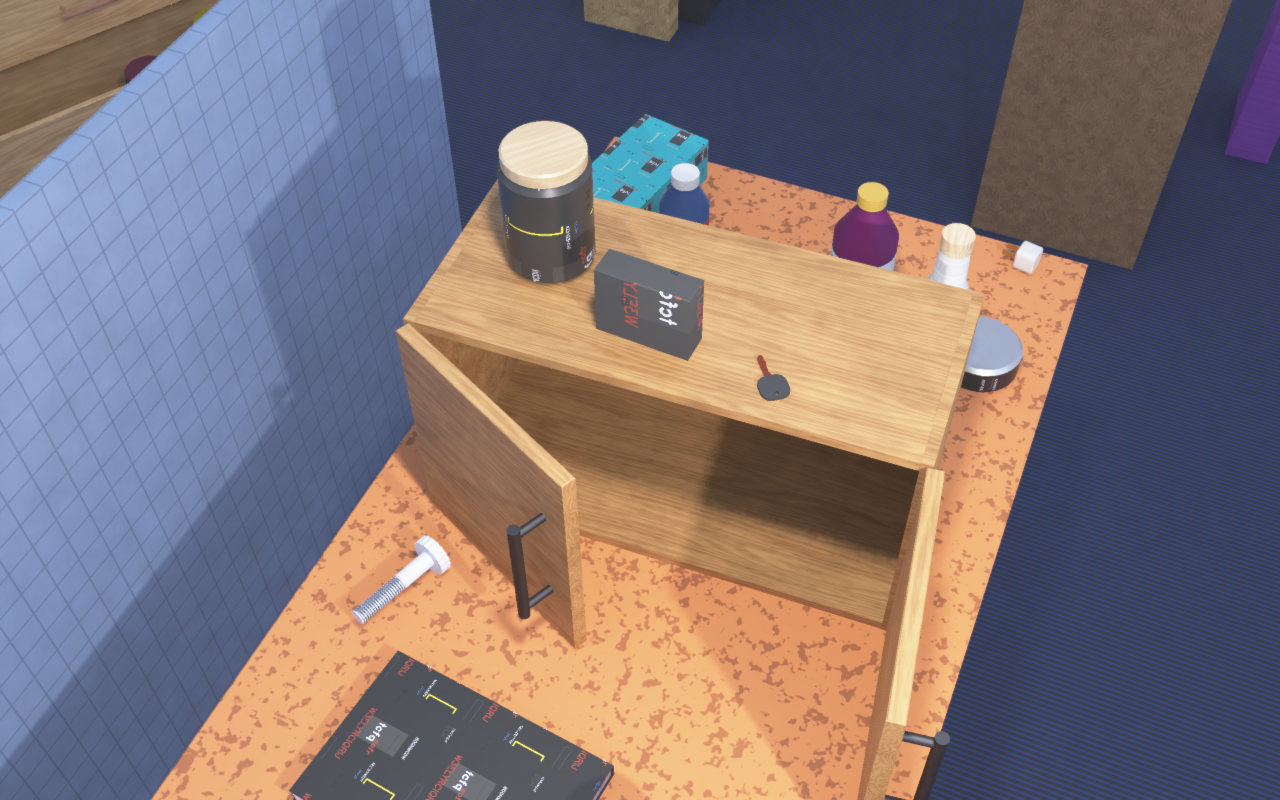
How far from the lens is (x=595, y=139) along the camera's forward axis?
10.362 feet

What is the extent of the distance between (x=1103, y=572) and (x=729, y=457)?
4.156 feet

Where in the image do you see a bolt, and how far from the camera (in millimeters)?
[405,577], 1254 millimeters

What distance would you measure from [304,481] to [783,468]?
70.9cm

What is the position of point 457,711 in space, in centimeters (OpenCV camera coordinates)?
(-15.7, 26.8, 117.4)

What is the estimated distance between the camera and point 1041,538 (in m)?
2.424

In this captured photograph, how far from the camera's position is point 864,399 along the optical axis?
1101 millimetres

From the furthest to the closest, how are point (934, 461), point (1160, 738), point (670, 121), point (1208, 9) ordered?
point (670, 121) > point (1208, 9) > point (1160, 738) > point (934, 461)

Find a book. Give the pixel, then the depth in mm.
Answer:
(444,748), 1151 mm

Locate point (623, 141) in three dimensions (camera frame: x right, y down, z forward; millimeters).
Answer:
(-19, -305, 1608)

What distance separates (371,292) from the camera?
70.00 inches

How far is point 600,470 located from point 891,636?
1.225 feet

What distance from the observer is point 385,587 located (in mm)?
1246

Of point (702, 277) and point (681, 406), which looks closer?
point (702, 277)

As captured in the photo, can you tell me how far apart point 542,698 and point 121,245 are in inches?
22.85

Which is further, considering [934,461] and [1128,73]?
[1128,73]

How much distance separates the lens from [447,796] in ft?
3.686

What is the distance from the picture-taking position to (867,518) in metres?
1.313

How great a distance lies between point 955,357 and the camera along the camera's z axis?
1.129 m
